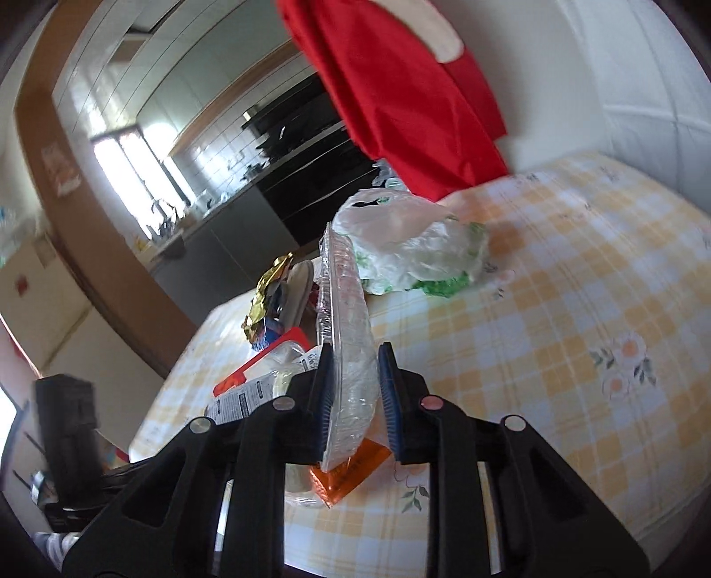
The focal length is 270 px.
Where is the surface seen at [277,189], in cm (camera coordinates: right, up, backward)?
(-61.4, 74.7, -199.0)

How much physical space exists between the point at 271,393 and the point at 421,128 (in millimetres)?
485

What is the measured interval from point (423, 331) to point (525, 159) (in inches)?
17.09

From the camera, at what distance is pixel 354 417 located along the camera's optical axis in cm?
11.3

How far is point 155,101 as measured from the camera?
1.670m

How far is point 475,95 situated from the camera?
0.361m

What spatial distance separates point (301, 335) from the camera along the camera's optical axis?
13.25 inches

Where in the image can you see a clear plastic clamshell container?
(347,329)

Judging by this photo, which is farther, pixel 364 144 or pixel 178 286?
pixel 178 286

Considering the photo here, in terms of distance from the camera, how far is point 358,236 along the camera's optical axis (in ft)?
1.071

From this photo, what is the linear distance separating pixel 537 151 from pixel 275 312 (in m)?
0.580

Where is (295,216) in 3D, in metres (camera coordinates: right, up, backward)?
(-0.495, 0.550, -2.132)

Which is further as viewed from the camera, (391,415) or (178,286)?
(178,286)

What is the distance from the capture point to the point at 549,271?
0.260m

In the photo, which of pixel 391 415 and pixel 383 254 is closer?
pixel 391 415

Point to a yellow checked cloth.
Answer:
[555,334]

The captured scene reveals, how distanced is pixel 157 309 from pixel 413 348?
4.560 ft

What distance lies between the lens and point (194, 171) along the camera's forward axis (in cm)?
247.2

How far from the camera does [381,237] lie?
13.04 inches
